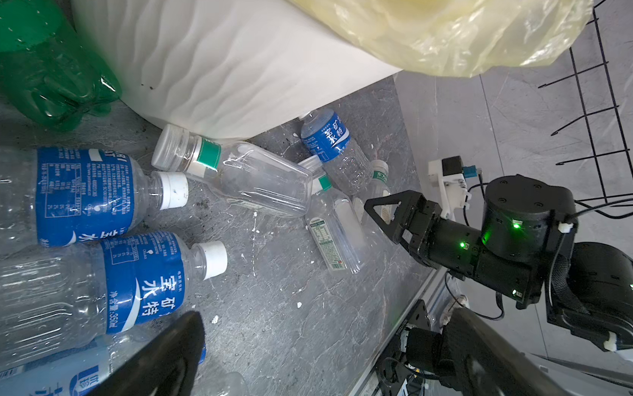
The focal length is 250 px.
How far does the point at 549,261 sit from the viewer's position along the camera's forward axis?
23.6 centimetres

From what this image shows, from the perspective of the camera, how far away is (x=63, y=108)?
182 mm

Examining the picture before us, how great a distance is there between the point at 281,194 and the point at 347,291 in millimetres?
220

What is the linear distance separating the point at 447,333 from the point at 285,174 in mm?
222

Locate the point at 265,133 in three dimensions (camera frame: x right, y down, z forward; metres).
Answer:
(-0.070, -0.084, 0.350)

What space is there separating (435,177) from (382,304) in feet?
0.820

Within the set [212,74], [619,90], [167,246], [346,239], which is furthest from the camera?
[619,90]

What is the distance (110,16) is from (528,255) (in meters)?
0.383

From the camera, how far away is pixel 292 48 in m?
0.128

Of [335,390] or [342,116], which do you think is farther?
[342,116]

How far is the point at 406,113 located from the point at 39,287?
0.736 m

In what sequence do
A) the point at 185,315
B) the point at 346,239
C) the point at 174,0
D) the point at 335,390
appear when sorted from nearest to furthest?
1. the point at 185,315
2. the point at 174,0
3. the point at 346,239
4. the point at 335,390

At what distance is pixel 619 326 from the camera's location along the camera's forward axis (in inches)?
8.24

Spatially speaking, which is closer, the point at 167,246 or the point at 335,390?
the point at 167,246

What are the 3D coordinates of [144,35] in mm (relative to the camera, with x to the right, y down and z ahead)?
(-106, -94, 155)

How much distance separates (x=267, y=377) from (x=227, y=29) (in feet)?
1.090

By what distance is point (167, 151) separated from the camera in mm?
226

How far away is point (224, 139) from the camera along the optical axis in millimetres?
270

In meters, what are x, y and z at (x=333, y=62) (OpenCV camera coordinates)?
(0.010, -0.071, 0.137)

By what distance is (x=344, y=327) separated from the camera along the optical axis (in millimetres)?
407

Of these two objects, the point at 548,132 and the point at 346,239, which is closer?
the point at 346,239

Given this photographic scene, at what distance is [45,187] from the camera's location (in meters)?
0.161

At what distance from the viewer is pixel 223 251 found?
24.8cm
